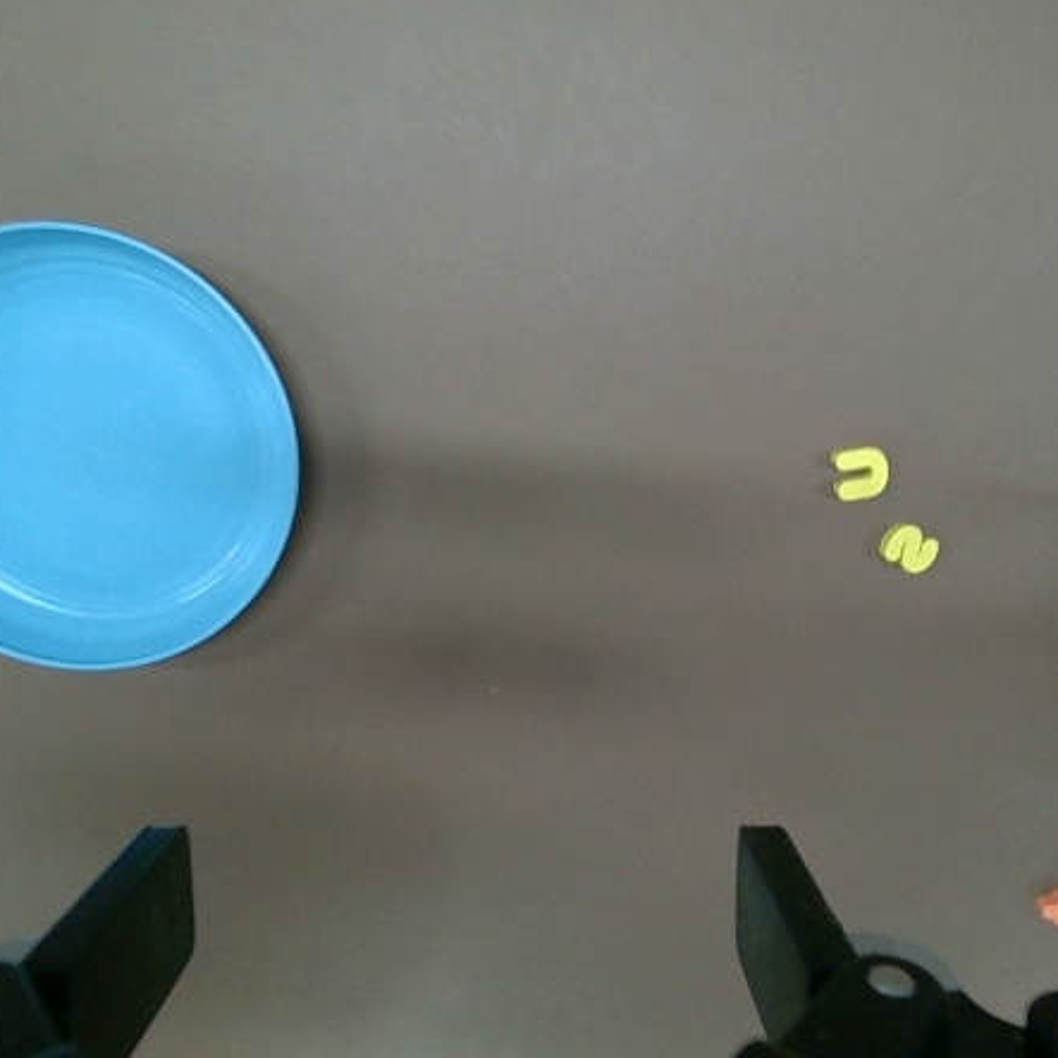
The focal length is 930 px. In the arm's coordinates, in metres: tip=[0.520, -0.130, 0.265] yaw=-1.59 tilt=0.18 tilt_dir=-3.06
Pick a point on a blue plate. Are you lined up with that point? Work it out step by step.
Blue plate: at (68, 443)
Where the gripper would land: (490, 472)
Gap right in the picture ~ -0.191 m
Gap up in the picture ~ 0.020 m
Picture right, in the arm's axes = (cos(yaw), sin(yaw)) = (cos(-1.59), sin(-1.59)) = (-0.019, -1.000)
Picture up, in the arm's axes = (-sin(yaw), cos(yaw)) = (1.000, -0.019)
Move = gap right * picture right + gap up * picture up = -0.191 * (-0.019, -1.000) + 0.020 * (1.000, -0.019) = (0.024, 0.191) m
Target = tip + move = (0.520, -0.130) + (0.024, 0.191) = (0.544, 0.061) m
Distance to move = sqrt(0.024**2 + 0.191**2) = 0.193 m
Lined up (within 0.02 m)? 0.193 >= 0.02, so no
